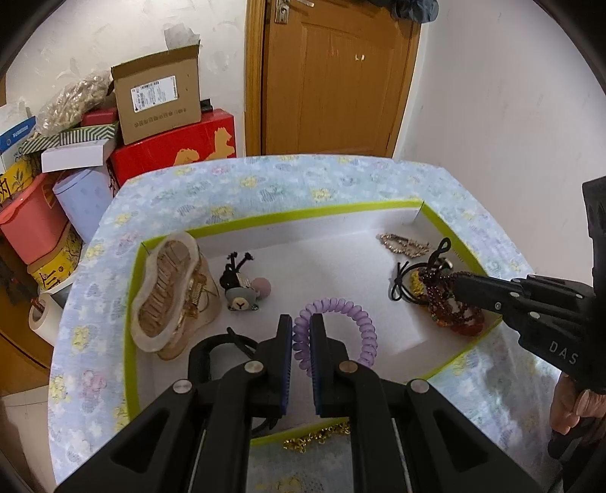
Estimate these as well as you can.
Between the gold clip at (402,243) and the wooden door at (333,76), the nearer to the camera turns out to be the gold clip.
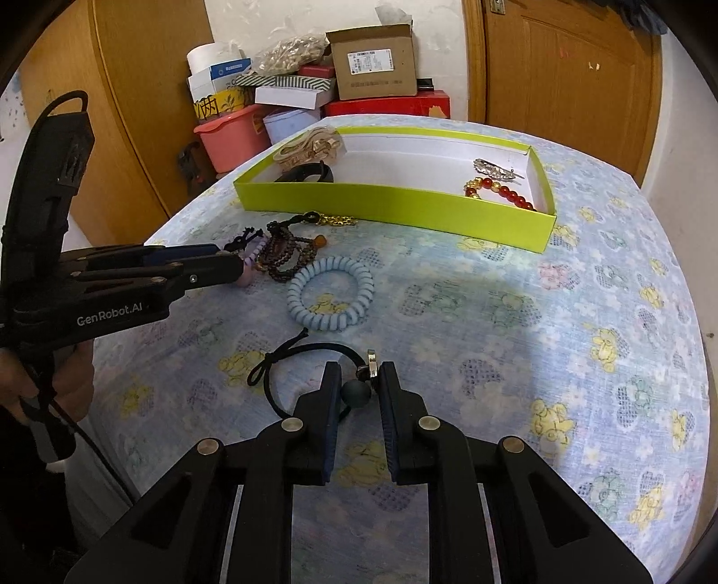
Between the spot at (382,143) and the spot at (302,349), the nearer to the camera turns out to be the spot at (302,349).
